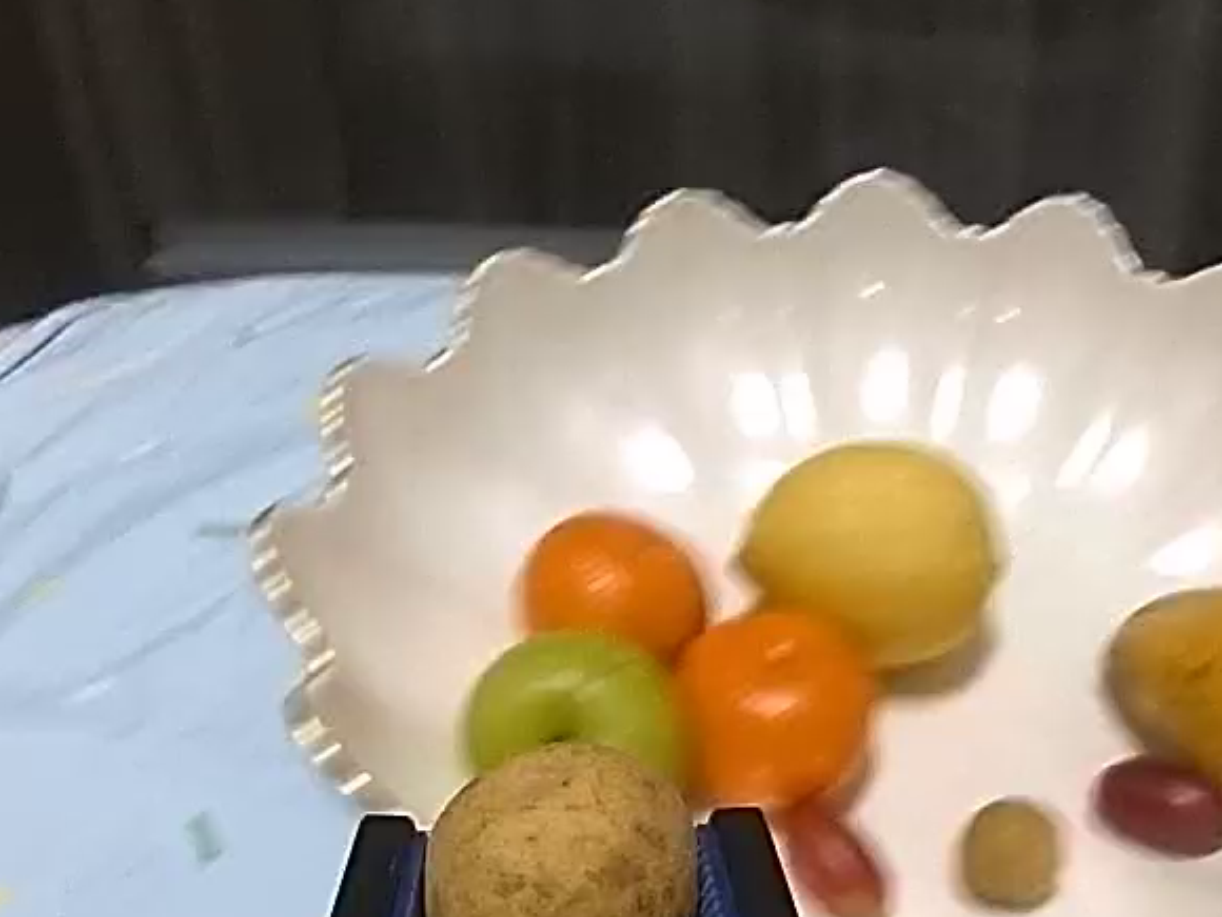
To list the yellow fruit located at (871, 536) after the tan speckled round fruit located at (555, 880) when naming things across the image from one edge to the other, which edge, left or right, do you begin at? left
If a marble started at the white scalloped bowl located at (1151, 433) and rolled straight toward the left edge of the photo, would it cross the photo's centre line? yes
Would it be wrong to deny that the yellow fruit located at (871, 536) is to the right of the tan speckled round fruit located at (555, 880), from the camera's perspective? yes
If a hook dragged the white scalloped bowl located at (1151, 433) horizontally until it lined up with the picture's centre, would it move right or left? left
